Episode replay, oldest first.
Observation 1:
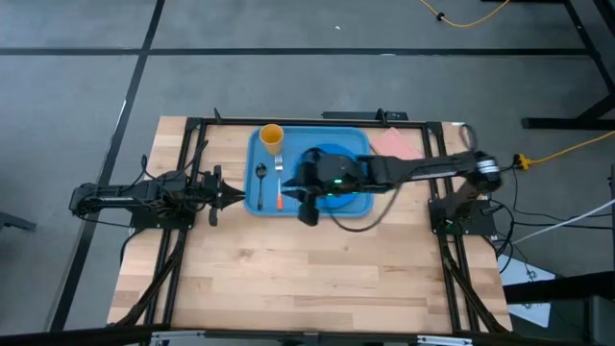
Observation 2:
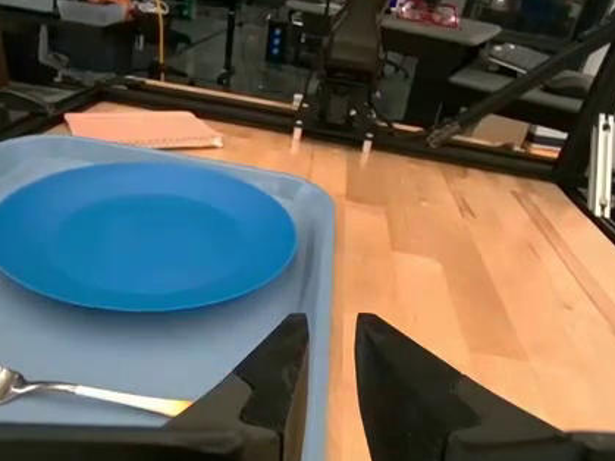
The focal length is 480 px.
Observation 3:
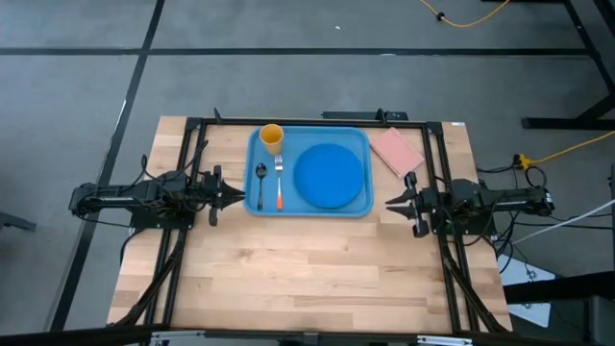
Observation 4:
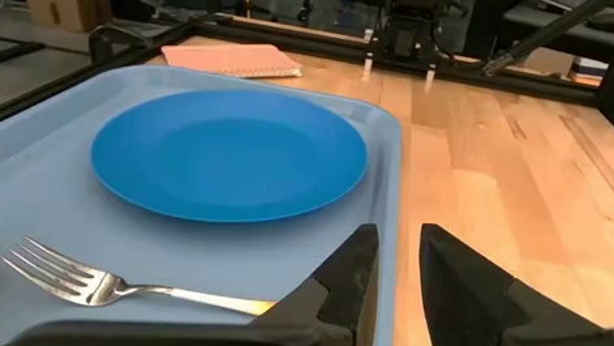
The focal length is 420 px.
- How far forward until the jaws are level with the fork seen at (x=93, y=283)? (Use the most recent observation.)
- 12.6 centimeters forward.
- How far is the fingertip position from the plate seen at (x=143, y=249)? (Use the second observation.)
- 32.3 centimeters.
